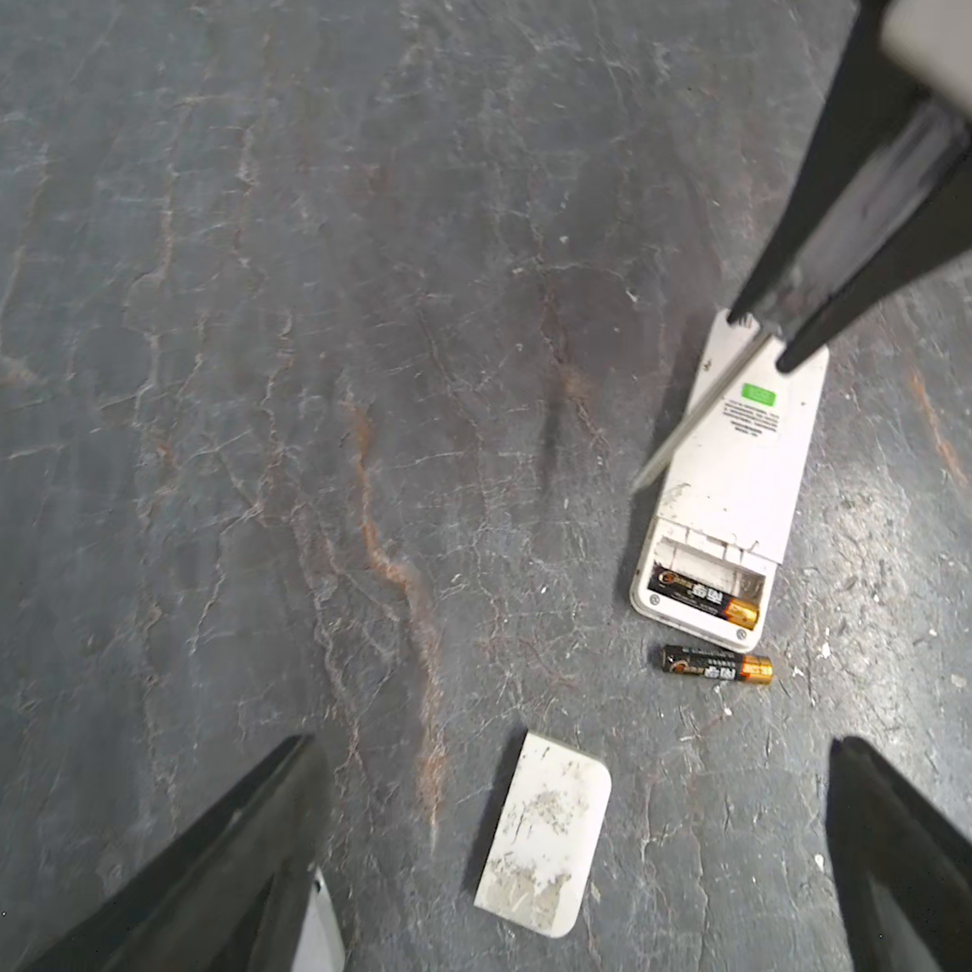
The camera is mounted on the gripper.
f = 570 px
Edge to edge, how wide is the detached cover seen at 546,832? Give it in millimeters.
Around 36mm, I'd say.
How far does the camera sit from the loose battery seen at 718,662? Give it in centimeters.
Somewhere near 22.8cm.
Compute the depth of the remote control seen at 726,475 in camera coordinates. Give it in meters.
Maybe 0.245m.
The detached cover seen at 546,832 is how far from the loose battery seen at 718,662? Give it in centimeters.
The distance is about 8.7cm.
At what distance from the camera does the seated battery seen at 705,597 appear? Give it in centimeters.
Somewhere near 23.4cm.
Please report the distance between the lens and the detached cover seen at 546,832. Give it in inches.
It's about 8.1in away.
